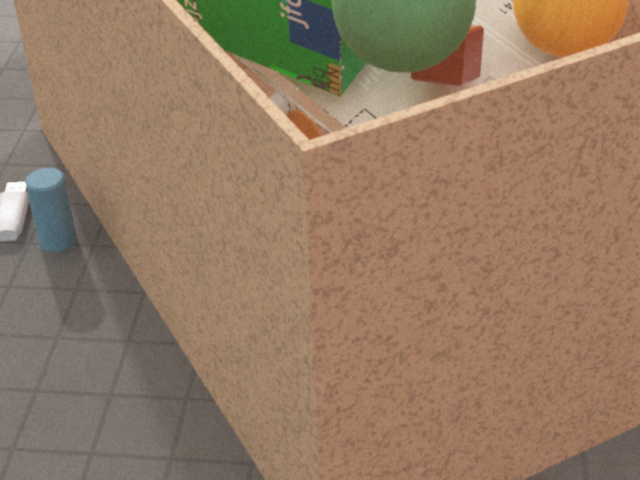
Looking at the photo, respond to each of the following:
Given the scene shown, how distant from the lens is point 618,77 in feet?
1.387

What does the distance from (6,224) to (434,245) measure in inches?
13.73

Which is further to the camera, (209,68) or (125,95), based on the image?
(125,95)

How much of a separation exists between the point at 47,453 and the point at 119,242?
0.150 metres

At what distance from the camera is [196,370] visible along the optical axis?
1.987ft

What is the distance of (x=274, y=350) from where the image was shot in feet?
1.541

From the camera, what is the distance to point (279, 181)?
40.0 centimetres

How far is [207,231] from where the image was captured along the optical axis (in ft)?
1.646

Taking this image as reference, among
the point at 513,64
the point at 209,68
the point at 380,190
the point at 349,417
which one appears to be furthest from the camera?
the point at 513,64

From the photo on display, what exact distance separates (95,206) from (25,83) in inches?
6.80

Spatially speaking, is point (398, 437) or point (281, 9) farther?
point (281, 9)

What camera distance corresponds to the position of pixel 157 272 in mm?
613

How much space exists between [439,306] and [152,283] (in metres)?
0.230

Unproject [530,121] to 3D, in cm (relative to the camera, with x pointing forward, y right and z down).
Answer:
(41.4, 7.4, -4.1)

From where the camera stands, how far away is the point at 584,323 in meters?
0.499

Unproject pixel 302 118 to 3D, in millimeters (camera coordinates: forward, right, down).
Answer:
(677, -10, -69)

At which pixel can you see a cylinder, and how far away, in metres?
(51,209), 0.666 metres

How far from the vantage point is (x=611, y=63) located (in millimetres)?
417
